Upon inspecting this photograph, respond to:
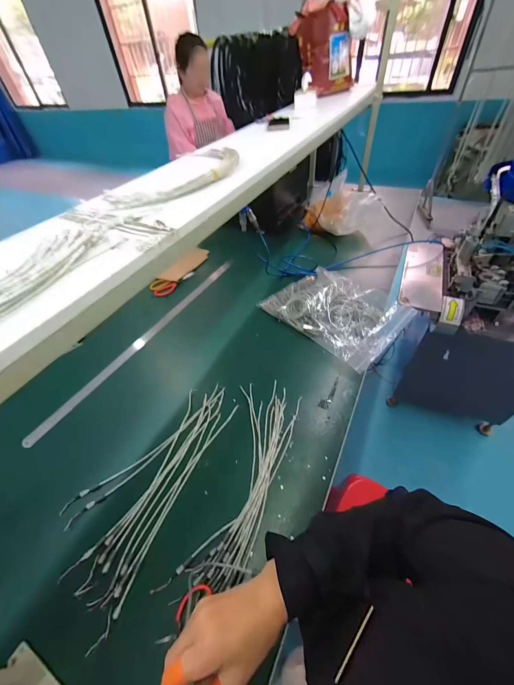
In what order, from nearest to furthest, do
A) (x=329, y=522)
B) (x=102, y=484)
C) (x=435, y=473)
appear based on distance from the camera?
1. (x=329, y=522)
2. (x=102, y=484)
3. (x=435, y=473)

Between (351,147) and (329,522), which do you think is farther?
(351,147)

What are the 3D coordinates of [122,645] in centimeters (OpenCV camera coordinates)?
(-23.7, 53.5, 48.3)

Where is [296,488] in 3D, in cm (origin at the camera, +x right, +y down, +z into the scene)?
(9.1, 33.4, 62.6)

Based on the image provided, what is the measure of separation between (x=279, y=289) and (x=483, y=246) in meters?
0.819

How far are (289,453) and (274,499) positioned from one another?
10.8cm

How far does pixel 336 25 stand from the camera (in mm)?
1172

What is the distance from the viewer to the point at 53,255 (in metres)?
0.399

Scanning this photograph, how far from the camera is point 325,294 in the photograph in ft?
3.204

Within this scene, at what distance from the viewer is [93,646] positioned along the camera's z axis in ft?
1.552

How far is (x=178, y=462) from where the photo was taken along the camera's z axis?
2.229 feet

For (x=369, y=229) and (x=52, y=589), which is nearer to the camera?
(x=52, y=589)

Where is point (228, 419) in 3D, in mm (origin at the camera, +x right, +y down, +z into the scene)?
(-79, 212, 751)

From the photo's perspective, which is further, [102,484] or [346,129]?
[346,129]

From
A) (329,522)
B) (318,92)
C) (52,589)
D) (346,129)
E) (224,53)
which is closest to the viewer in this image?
(329,522)

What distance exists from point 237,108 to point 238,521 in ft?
8.672

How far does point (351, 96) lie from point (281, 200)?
0.562 m

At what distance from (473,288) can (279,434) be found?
0.903 meters

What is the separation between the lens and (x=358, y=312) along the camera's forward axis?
0.970 m

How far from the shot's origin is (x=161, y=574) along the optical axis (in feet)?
1.793

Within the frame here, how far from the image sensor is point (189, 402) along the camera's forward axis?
801 mm

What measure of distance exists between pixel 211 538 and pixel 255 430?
250 mm

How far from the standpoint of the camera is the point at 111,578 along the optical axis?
0.538 metres
